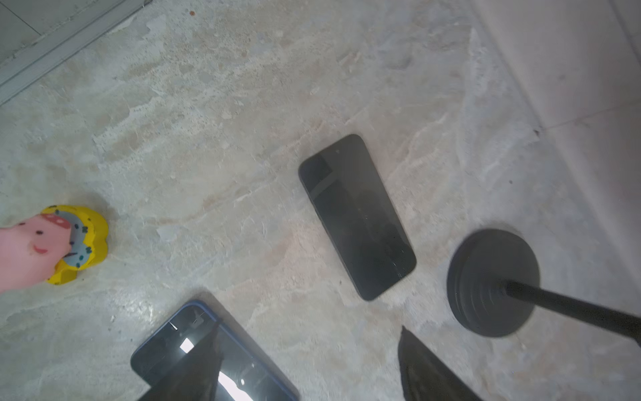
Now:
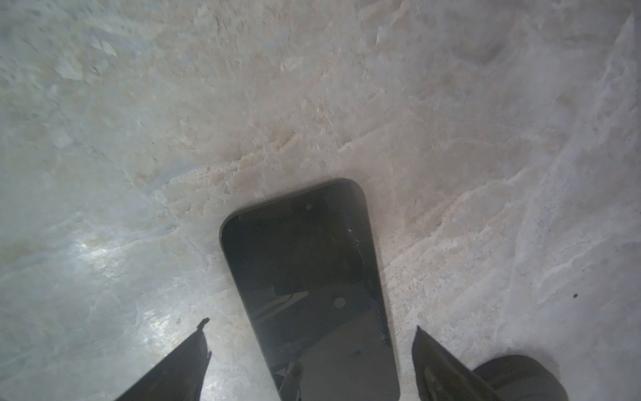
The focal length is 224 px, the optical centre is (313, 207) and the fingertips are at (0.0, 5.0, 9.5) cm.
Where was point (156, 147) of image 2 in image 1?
[263, 140]
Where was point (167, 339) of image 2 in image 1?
[278, 241]
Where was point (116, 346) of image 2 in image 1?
[254, 248]
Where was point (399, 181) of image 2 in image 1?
[378, 133]
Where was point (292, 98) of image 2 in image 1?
[318, 105]
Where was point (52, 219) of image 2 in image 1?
[223, 183]
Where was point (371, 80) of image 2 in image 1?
[352, 89]
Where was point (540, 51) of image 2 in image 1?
[431, 56]
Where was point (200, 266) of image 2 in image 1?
[290, 196]
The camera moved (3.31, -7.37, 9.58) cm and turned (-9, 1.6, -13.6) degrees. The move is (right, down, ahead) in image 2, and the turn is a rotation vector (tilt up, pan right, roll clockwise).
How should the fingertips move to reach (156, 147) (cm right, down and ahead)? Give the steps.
Match in image 1: (263, 140)
Lens distortion: small
Corrected for the turn = (263, 140) rotated by (9, -1.6, 13.6) degrees = (276, 87)
Disparity in x = 276 - 156 = 120 px
Pixels from centre = 276 - 313 = -37 px
Depth = (focal length × move right - pixels from centre × move ahead) / disparity = (224 × 3.31 - (-37) × 9.58) / 120 = (741.44 - (-354.46)) / 120 = 1095.9 / 120 = 9.1 cm
Right of the camera ≈ -6.4 cm
Down from the camera ≈ -2.3 cm
From the fingertips = (right, down, depth) - fingertips = (-6.4, -2.3, 9.1) - (0.0, 5.0, 9.5) = (-6.4, -7.3, -0.4) cm
Between the fingers? no
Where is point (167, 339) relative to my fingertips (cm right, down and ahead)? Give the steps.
Match in image 1: (278, 241)
Lens distortion: small
Corrected for the turn = (278, 241) rotated by (9, -1.6, 13.6) degrees = (269, 196)
Disparity in y = 196 - 339 = -143 px
Pixels from centre = 196 - 207 = -11 px
Depth = (focal length × move down - pixels from centre × move ahead) / disparity = (224 × (-7.37) - (-11) × 9.58) / (-143) = (-1650.88 - (-105.38)) / (-143) = -1545.5 / (-143) = 10.8 cm
Right of the camera ≈ -7.0 cm
Down from the camera ≈ 5.9 cm
From the fingertips = (right, down, depth) - fingertips = (-7.0, 5.9, 10.8) - (0.0, 5.0, 9.5) = (-7.0, 0.9, 1.3) cm
Between the fingers? no
